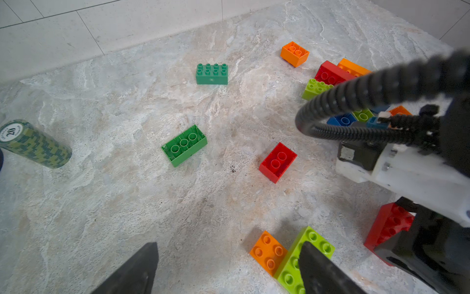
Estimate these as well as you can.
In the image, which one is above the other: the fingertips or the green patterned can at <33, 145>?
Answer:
The green patterned can at <33, 145>
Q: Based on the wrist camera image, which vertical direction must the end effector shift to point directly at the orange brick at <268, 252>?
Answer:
Down
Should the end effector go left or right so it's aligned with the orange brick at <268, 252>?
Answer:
Right
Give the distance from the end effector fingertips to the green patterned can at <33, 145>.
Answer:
29.2 centimetres
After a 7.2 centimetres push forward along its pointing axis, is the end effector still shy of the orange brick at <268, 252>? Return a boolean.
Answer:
False
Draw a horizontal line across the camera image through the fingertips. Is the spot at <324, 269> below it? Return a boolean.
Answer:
True
